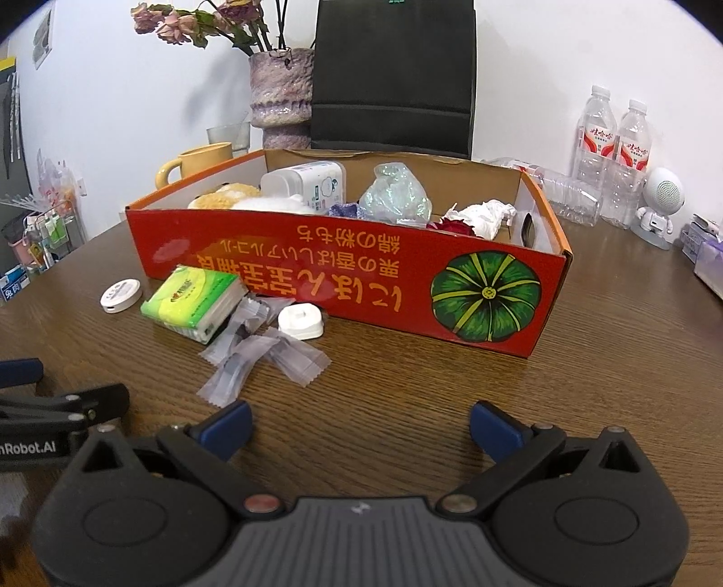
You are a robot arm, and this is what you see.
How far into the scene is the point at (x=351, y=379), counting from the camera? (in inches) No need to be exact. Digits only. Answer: 7
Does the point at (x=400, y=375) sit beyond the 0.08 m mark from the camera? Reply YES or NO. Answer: YES
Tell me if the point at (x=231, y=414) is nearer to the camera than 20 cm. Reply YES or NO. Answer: YES
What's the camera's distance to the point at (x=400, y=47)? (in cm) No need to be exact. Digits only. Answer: 36
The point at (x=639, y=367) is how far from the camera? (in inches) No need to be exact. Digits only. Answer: 7
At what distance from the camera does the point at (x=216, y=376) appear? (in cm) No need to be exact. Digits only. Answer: 17
